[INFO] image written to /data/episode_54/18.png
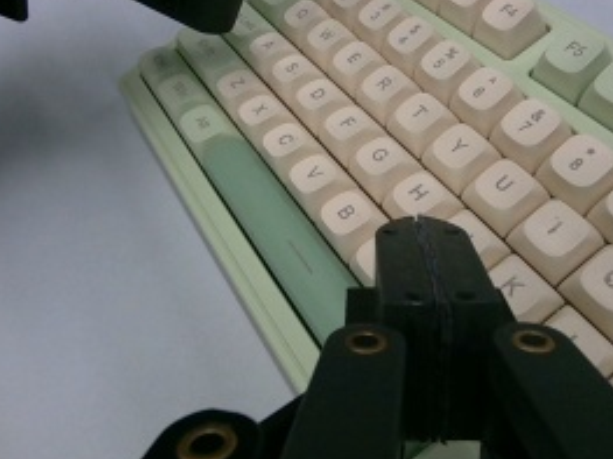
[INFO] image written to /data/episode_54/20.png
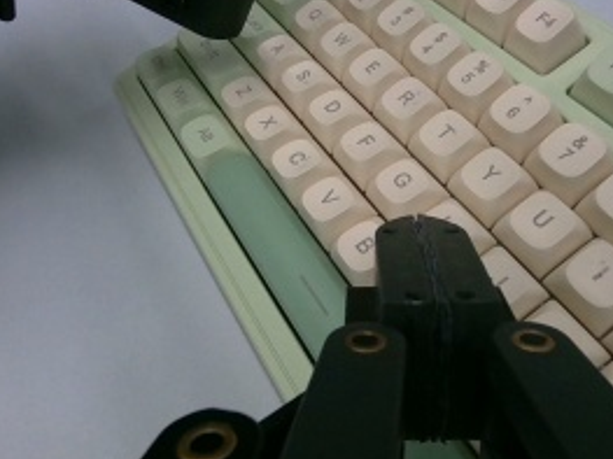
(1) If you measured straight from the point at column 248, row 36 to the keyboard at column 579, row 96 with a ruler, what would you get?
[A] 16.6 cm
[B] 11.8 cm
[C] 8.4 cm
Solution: [B]
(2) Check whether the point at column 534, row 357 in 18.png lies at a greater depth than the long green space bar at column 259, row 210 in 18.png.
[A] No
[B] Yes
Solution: [A]
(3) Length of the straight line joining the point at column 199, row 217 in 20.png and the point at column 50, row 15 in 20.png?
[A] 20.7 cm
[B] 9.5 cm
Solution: [A]
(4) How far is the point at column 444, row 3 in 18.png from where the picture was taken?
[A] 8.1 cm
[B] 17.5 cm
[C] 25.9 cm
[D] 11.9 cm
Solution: [B]
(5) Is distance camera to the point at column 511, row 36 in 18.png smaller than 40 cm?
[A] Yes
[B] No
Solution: [A]
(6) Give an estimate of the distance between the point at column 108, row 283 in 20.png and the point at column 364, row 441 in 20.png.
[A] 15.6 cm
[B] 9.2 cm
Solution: [A]
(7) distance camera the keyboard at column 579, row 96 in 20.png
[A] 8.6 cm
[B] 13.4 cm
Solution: [B]
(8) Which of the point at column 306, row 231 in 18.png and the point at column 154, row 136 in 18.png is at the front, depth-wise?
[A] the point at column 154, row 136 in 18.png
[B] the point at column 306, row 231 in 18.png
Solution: [B]
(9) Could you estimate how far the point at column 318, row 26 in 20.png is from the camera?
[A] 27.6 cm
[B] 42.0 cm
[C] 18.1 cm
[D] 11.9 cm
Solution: [C]
